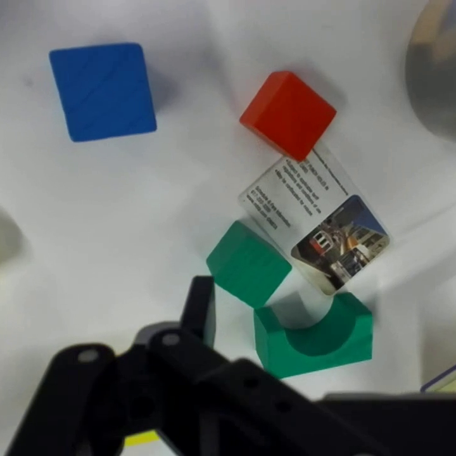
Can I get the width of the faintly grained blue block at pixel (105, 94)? Around 30 millimetres.
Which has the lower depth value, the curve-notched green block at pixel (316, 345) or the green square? The green square.
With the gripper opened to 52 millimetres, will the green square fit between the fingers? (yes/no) Yes.
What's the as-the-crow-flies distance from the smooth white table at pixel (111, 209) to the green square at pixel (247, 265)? Around 73 millimetres.
